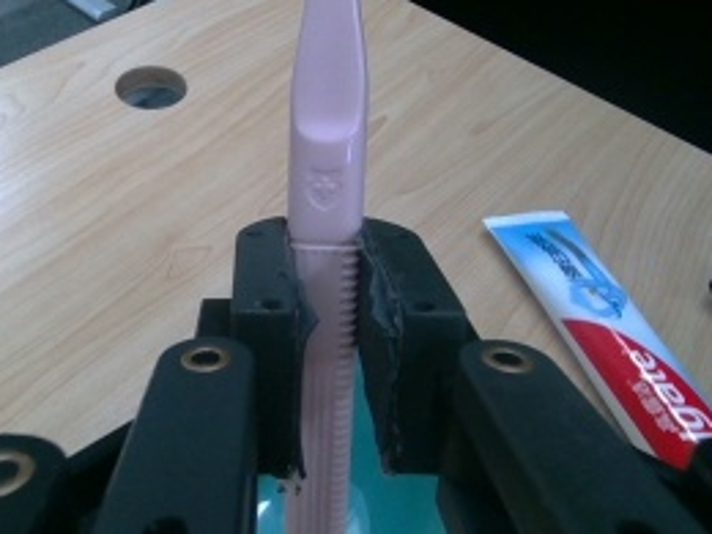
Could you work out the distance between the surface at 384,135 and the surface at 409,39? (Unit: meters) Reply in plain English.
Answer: Around 0.123 metres, point to point.
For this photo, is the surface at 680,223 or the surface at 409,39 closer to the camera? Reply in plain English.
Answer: Pretty sure it's the surface at 680,223.
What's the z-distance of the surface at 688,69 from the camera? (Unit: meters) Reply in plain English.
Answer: Approximately 0.630 metres.
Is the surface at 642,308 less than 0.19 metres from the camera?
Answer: No
